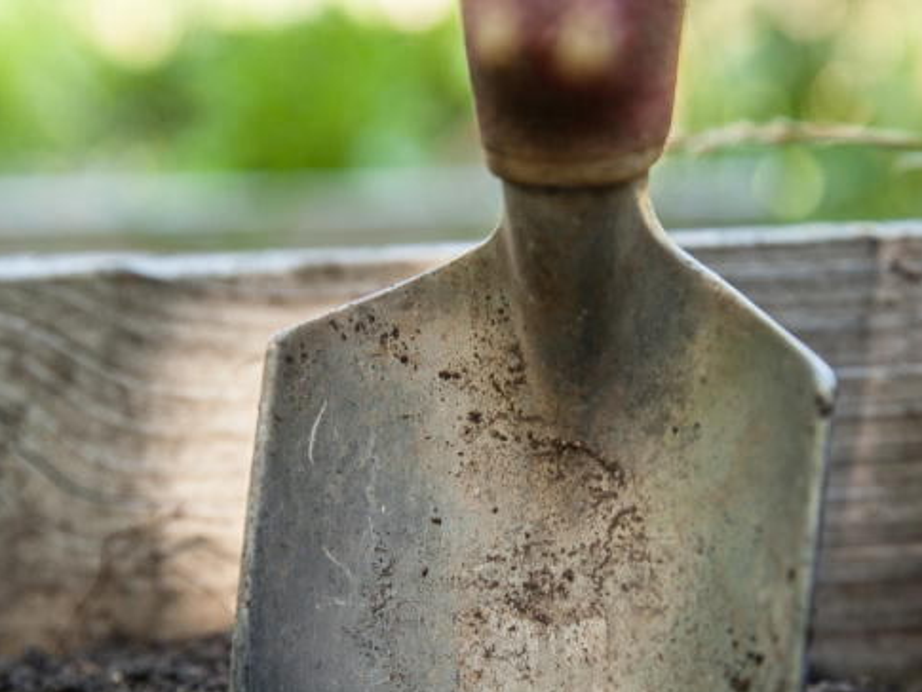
[request] Edge to edge, how wide is the trowel neck, in cm? Return JSON.
[reply] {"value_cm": 1.8}
[request] Where along the depth axis is the trowel neck, counting from the camera, in cm? Return JSON.
[reply] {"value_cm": 32.4}
